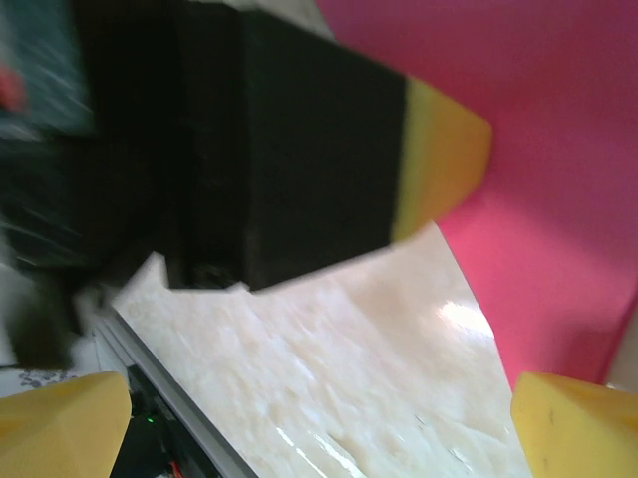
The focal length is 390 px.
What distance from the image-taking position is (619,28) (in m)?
0.082

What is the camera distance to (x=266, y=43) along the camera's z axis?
6.6 centimetres

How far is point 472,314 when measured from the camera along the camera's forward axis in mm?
120

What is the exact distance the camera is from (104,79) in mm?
53

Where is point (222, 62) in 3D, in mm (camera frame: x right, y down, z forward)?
(-17, -32, 69)

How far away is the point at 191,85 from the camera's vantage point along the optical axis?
71 mm

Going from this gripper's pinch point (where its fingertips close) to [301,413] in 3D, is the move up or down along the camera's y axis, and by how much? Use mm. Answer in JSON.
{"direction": "down", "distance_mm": 53}

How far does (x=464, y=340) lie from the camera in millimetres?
124

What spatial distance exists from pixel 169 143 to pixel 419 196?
0.050 m

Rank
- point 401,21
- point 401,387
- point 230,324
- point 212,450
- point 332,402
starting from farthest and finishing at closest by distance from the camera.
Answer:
point 212,450 → point 230,324 → point 332,402 → point 401,387 → point 401,21

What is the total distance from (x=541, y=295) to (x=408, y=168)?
5.8 centimetres

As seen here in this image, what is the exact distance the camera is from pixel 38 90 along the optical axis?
48mm

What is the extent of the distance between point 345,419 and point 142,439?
0.275 meters

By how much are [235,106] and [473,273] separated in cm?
8.4

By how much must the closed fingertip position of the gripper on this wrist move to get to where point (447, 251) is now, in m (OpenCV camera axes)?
(0.039, -0.033, 0.029)

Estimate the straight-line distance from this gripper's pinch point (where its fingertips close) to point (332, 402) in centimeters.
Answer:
9.6

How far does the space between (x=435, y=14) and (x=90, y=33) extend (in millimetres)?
96

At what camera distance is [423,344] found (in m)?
0.137

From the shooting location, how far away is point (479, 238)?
0.114 metres

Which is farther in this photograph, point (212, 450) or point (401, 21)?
point (212, 450)

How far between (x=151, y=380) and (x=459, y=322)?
1.203 ft

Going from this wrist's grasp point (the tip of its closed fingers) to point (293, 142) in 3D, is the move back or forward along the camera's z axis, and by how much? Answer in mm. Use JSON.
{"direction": "back", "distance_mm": 23}

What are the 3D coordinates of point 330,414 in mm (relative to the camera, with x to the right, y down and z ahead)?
(5, 81, 184)

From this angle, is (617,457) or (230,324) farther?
(230,324)

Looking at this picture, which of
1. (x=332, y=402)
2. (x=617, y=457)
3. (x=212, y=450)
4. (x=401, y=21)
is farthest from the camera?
(x=212, y=450)

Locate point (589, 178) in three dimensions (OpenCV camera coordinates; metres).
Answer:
(0.064, -0.015, 0.091)

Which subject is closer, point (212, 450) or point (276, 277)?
point (276, 277)
